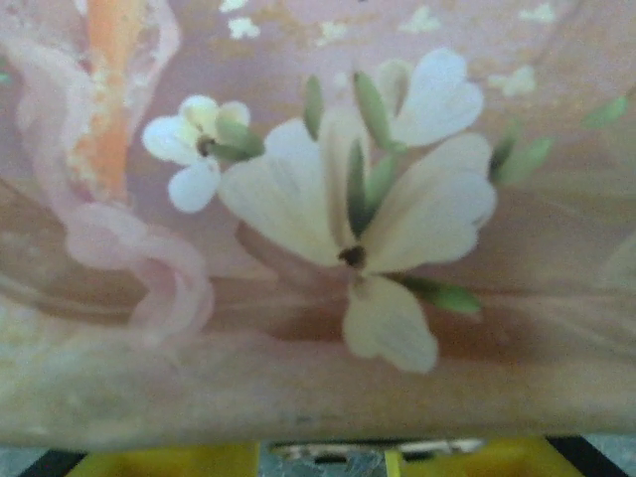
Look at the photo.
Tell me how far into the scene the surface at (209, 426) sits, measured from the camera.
The surface at (209, 426) sits about 0.081 m away.
